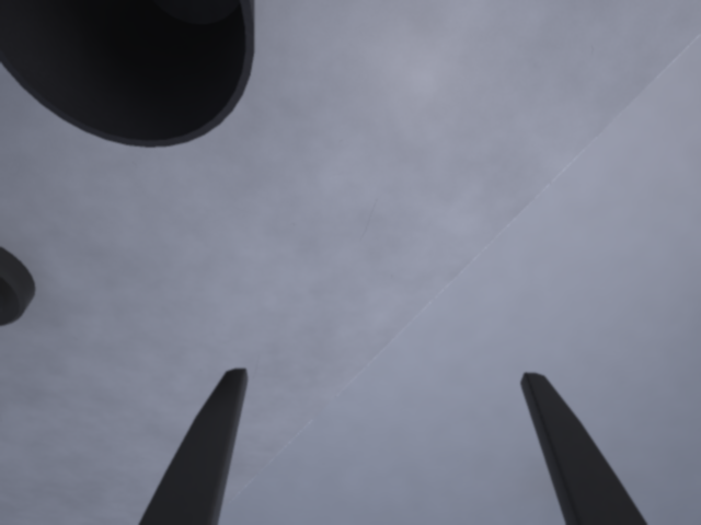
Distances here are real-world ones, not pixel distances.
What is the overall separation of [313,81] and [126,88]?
0.115 meters

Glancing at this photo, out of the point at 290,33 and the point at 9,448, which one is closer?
the point at 290,33

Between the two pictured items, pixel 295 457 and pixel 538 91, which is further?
pixel 295 457

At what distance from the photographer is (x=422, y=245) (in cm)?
37.4

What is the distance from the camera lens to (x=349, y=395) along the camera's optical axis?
1.805 metres

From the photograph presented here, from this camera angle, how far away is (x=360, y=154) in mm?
320

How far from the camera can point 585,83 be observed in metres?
0.292

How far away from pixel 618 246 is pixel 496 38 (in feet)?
4.163

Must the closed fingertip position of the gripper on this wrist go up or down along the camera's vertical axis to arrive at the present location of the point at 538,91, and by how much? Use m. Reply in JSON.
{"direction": "up", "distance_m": 0.135}

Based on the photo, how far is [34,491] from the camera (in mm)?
643

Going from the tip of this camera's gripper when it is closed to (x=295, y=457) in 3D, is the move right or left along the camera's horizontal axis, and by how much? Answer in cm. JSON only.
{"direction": "left", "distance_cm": 25.5}

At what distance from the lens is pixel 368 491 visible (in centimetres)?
237.3

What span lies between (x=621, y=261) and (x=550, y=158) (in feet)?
4.088

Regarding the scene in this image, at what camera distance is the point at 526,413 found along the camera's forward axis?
192.6 centimetres

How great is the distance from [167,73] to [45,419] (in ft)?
1.550

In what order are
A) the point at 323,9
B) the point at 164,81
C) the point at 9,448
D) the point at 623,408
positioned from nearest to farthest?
1. the point at 164,81
2. the point at 323,9
3. the point at 9,448
4. the point at 623,408

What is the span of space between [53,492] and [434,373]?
50.93 inches

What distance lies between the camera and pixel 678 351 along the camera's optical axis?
5.502 ft

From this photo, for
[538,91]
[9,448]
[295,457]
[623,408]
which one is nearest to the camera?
[538,91]

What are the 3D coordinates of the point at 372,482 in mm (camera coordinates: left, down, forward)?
(-109, 1070, 2309)

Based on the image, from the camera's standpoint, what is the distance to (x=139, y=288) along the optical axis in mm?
396

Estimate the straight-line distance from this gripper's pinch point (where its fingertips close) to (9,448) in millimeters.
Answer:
635

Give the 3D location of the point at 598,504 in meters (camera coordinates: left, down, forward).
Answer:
(-0.050, 0.049, 0.096)

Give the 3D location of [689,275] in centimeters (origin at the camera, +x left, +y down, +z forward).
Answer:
(-101.6, 3.8, 142.8)

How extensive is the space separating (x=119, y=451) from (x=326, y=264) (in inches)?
15.55

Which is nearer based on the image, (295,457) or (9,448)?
(9,448)

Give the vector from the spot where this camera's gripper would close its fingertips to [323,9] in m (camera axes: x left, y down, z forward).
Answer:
(0.024, -0.168, 0.137)
